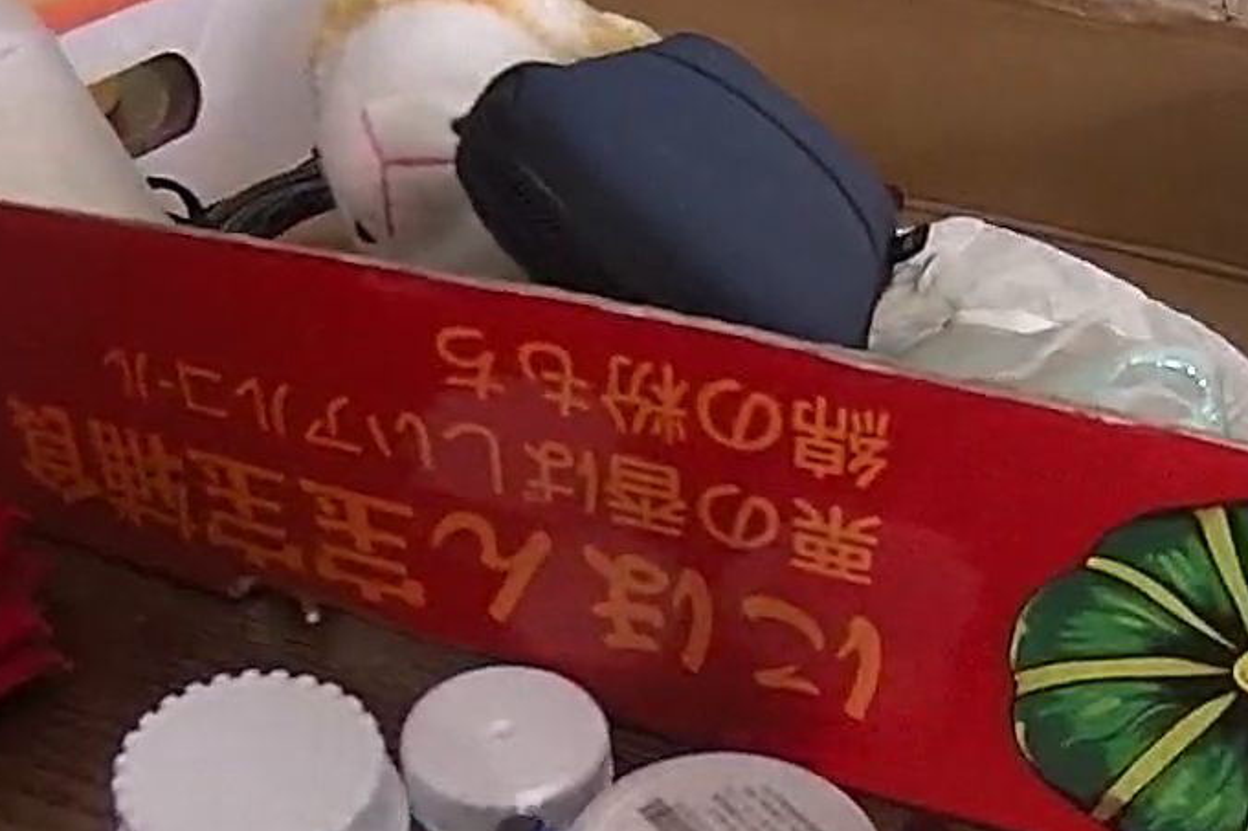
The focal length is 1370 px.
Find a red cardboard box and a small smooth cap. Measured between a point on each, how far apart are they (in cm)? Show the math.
Red cardboard box: at (650, 488), depth ≈ 17.1 cm
Small smooth cap: at (507, 758), depth ≈ 18.1 cm
Offset in the image plane ≈ 4.1 cm
Depth offset = 18.1 - 17.1 = 1.0 cm
Total distance = √(offset in the image plane² + depth offset²) = √(4.1² + 1.0²) = 4.2 cm
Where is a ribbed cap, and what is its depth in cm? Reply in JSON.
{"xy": [259, 809], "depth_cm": 16.4}
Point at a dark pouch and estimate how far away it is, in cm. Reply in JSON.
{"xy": [678, 204], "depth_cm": 18.9}
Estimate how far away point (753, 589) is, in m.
0.176
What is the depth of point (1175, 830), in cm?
17.4
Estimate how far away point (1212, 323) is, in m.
0.326
